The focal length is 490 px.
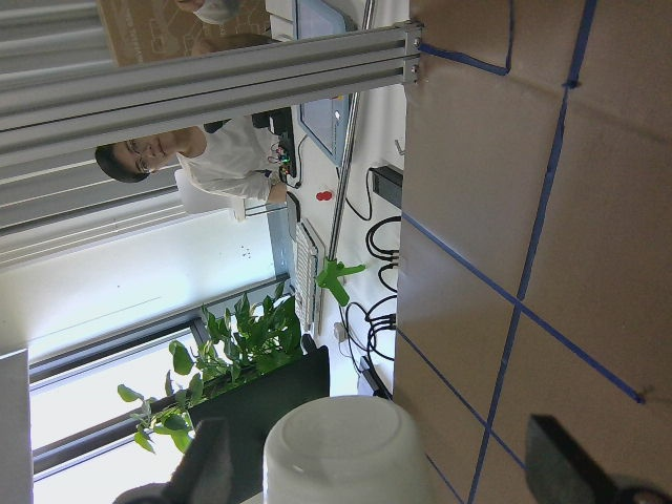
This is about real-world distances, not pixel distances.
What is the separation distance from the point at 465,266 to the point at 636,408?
24.8cm

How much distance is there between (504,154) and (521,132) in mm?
34

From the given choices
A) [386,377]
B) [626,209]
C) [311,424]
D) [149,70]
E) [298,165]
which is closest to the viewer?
[311,424]

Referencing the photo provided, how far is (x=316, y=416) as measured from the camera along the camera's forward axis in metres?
0.179

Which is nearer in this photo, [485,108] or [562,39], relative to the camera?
[562,39]

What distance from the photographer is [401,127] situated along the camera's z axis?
79.9 centimetres

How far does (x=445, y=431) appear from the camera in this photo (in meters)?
0.835

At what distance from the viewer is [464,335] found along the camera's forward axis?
27.18 inches

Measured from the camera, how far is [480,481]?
78.2 cm

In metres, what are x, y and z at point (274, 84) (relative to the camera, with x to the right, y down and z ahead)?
(-0.066, -0.175, 0.509)

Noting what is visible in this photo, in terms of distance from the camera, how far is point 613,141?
1.324ft

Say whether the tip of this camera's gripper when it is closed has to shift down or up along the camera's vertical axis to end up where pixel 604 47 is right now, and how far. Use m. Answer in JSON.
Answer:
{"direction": "up", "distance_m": 0.220}

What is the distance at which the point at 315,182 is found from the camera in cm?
119.2

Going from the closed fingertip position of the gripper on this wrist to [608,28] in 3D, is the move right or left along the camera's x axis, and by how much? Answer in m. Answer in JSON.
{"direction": "right", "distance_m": 0.199}

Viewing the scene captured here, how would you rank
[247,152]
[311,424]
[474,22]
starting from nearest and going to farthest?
[311,424]
[474,22]
[247,152]

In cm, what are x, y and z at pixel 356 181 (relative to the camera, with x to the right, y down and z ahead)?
(3.7, -14.4, 99.2)

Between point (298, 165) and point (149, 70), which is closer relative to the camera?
point (149, 70)

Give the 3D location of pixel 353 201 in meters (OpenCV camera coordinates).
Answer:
(0.032, -0.108, 1.033)

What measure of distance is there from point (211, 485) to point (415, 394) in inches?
32.12

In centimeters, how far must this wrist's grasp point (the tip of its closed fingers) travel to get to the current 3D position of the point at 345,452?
1.3

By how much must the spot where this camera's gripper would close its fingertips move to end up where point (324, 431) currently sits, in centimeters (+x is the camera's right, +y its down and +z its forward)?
(-1.6, 0.5, 1.1)

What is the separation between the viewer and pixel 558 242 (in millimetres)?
488

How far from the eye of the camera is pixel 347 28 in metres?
0.805

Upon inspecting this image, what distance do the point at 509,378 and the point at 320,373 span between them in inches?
21.83

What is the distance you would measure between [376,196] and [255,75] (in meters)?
0.476

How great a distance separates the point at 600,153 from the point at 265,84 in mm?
325

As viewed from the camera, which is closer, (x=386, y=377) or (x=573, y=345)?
(x=573, y=345)
